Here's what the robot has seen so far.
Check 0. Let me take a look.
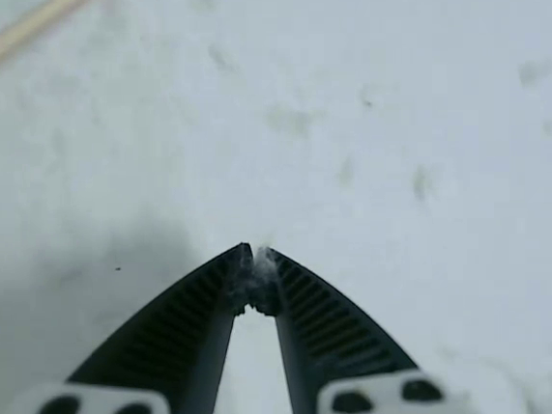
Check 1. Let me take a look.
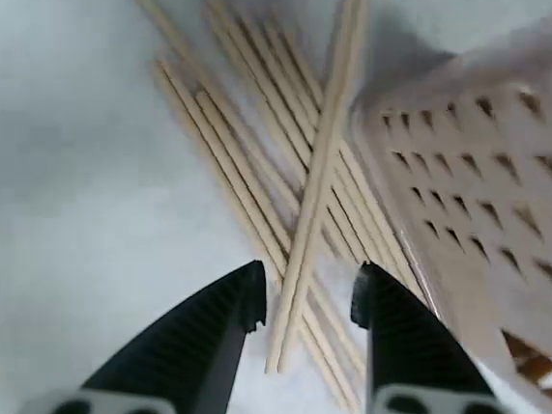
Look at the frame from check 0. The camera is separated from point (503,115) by 18 centimetres.
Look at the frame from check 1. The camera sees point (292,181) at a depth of 22 centimetres.
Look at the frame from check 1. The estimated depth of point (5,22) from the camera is 18 centimetres.
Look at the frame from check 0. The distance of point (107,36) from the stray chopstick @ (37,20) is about 2 centimetres.
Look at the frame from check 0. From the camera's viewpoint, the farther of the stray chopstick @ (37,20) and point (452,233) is point (452,233).
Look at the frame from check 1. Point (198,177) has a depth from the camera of 21 centimetres.
